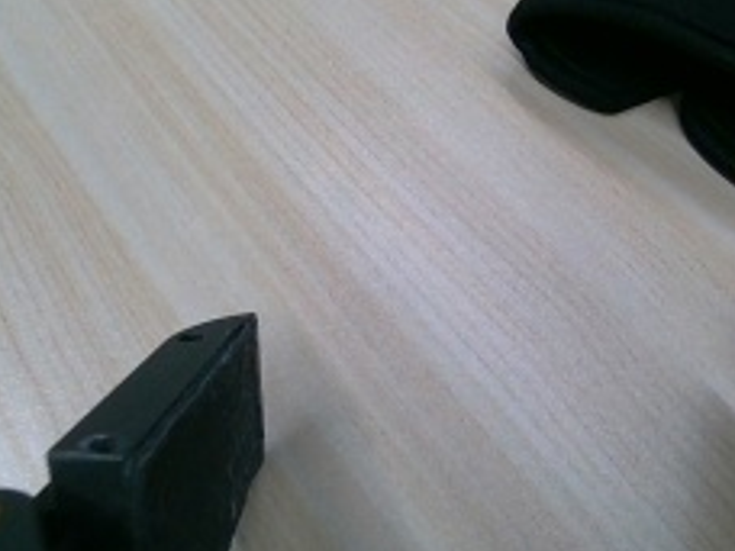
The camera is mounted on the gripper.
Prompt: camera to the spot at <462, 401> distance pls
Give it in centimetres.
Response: 10.8

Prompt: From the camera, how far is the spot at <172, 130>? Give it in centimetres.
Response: 14.4

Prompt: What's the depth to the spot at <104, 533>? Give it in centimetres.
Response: 6.2

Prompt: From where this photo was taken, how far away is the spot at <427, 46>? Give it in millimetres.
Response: 150

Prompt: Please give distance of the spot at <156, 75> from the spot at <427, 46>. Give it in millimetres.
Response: 57

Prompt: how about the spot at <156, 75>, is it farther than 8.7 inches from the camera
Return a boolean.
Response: False

